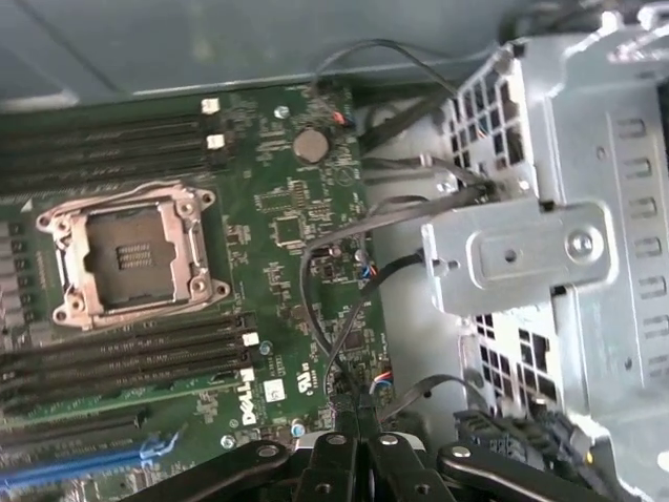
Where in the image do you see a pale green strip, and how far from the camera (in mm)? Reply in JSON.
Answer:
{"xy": [141, 395], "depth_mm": 232}

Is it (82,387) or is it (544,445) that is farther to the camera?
(82,387)

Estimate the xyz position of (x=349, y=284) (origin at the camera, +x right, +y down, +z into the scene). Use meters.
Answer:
(0.009, 0.021, 0.259)

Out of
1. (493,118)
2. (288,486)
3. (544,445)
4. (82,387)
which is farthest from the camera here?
(82,387)

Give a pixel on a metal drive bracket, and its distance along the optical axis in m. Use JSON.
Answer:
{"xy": [524, 252], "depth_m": 0.187}

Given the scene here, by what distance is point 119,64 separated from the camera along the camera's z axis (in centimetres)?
20.3

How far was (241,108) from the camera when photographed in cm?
25.2

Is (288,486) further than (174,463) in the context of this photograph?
No

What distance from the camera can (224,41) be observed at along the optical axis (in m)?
0.199

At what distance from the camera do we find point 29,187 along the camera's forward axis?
9.35 inches

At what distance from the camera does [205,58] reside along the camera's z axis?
0.696ft

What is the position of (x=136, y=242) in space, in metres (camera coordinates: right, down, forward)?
(-0.117, -0.005, 0.242)

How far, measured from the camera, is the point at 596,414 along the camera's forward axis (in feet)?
0.628

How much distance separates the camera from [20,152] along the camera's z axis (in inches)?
9.30

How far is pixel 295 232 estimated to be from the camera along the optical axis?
25.6 centimetres

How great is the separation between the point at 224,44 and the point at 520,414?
25.3cm

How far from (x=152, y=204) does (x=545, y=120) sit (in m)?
0.214

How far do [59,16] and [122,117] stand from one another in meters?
0.085

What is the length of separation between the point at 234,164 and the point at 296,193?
0.041 m
